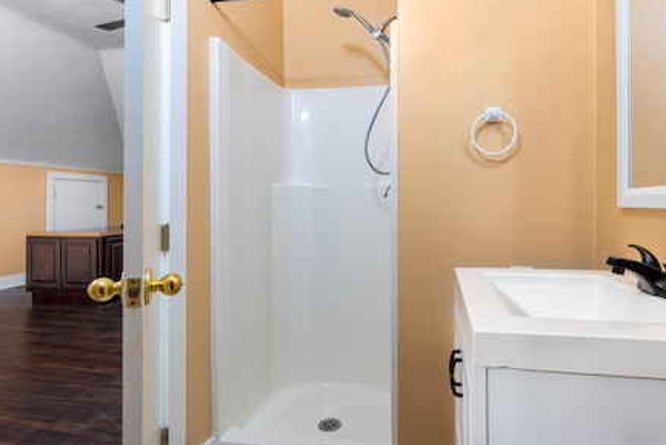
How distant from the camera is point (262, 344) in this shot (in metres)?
2.25

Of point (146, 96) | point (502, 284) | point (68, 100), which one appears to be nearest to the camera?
point (146, 96)

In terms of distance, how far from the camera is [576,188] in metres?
1.34

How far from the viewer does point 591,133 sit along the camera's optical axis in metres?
1.32

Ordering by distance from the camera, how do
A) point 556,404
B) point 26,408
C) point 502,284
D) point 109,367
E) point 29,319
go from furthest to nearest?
point 29,319 → point 109,367 → point 26,408 → point 502,284 → point 556,404

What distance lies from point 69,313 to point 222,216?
3625 millimetres

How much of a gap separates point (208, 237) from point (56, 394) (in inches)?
67.8

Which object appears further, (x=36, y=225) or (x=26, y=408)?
(x=36, y=225)

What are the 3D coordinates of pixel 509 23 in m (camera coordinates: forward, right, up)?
(1.35, 0.66, 0.73)

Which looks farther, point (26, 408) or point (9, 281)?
point (9, 281)

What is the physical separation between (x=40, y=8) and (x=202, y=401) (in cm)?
395

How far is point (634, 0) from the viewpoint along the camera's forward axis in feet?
3.44

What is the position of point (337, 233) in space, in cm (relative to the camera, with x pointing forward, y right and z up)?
(243, 4, -6)

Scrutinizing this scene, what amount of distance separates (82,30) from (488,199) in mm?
4650

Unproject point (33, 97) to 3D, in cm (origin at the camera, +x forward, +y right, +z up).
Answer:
(470, -339, 144)

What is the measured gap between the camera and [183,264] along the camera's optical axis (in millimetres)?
1553

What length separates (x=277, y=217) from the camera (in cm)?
240

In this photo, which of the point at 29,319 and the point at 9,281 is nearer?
the point at 29,319

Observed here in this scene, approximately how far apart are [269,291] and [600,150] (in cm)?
182

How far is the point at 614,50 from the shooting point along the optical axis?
1.15m

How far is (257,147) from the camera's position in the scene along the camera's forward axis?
2.14 meters

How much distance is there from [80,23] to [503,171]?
178 inches

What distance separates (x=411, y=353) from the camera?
1.51 meters
